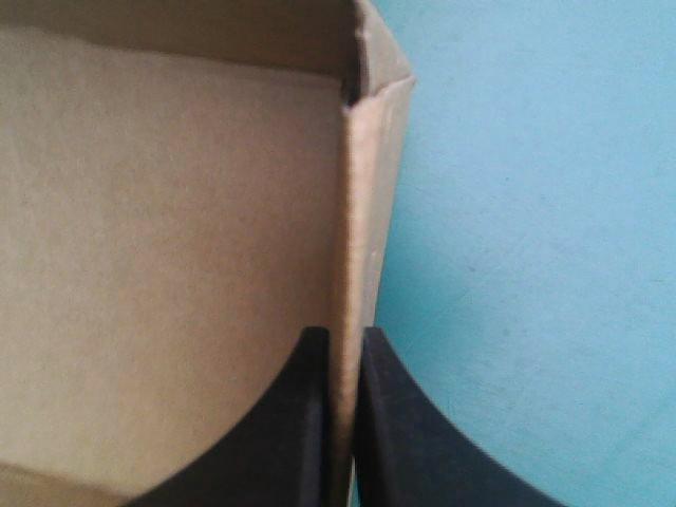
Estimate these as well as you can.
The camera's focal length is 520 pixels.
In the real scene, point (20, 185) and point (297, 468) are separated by 19 centimeters, point to point.
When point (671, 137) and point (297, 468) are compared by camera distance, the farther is point (671, 137).
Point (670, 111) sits 20 centimeters from the camera.
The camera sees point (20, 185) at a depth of 20 centimeters.
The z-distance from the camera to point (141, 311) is 20 centimeters.
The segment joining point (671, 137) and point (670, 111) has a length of 1 centimeter.
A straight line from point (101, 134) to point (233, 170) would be 5 centimeters long.
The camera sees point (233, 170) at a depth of 19 centimeters.
